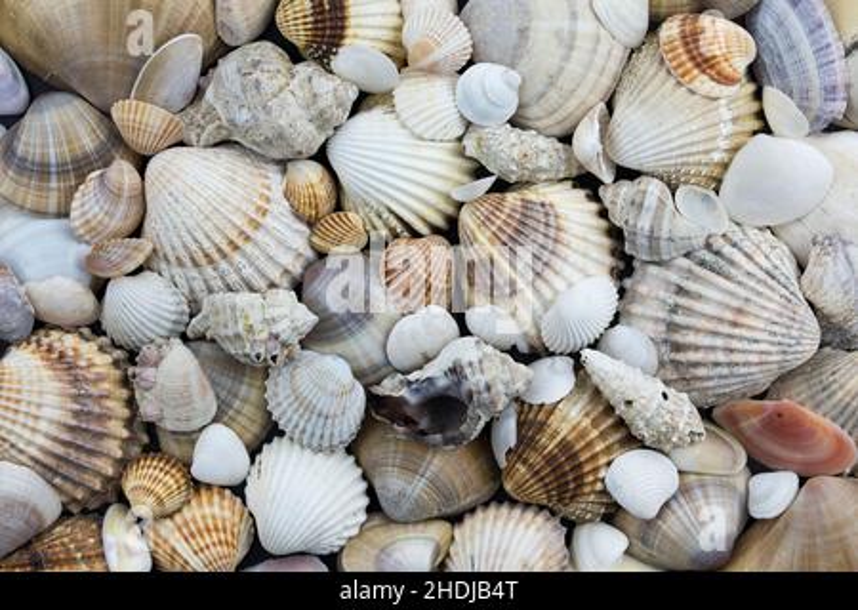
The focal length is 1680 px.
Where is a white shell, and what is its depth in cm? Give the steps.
Position in the image: (315, 496)
Endpoints: (248, 477), (363, 521)
Apparent span = sqrt((363 - 248)^2 + (521 - 477)^2) = 123 px
True span ≈ 3.0 cm
Depth = focal length * true span / apparent span = 1680 * 3.0 / 123 = 41.0 cm
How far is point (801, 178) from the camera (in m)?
0.411
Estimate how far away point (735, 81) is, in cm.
41.4
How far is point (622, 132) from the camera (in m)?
0.416
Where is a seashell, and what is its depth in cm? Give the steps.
Position in the image: (727, 315)
Endpoints: (620, 317), (813, 317)
Apparent span = 813 - 620 = 193 px
True span ≈ 4.8 cm
Depth = focal length * true span / apparent span = 1680 * 4.8 / 193 = 41.8 cm
